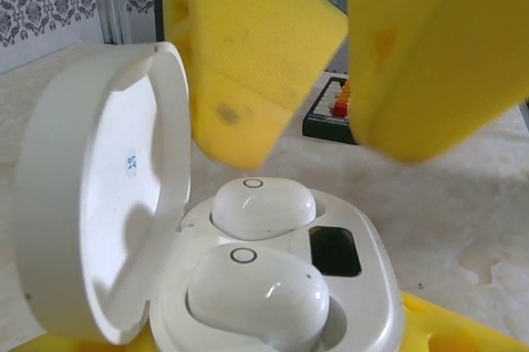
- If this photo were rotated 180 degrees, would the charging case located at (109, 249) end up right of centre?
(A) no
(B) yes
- (B)
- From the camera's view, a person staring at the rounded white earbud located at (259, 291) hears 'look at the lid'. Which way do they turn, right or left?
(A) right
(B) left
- (B)
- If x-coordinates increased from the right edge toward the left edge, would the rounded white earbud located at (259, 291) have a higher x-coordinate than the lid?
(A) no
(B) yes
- (A)
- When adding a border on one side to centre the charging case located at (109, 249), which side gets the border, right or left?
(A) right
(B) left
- (B)
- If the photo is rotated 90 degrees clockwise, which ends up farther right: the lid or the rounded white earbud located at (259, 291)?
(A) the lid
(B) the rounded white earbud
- (A)
